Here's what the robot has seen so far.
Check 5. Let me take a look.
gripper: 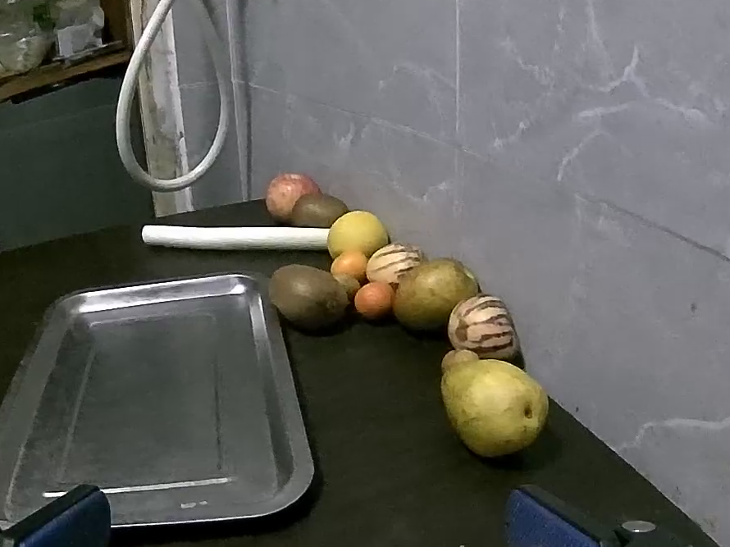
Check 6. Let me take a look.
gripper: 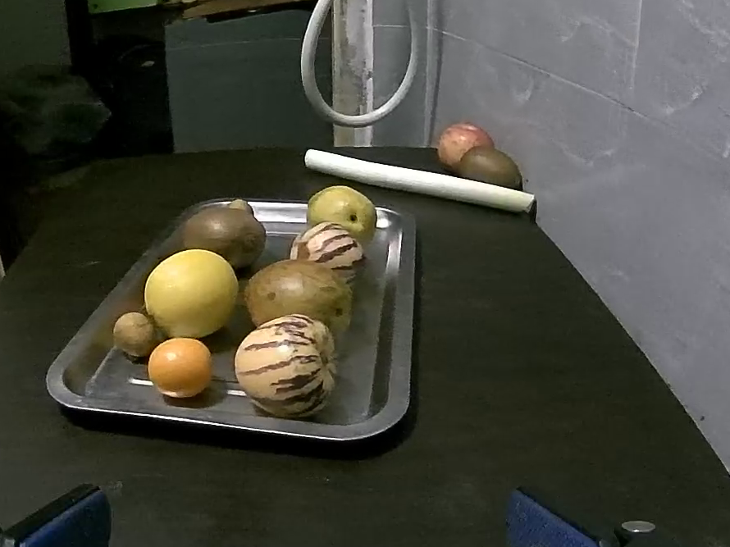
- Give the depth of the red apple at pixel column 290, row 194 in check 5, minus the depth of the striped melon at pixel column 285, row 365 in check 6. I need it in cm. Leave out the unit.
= 37.9
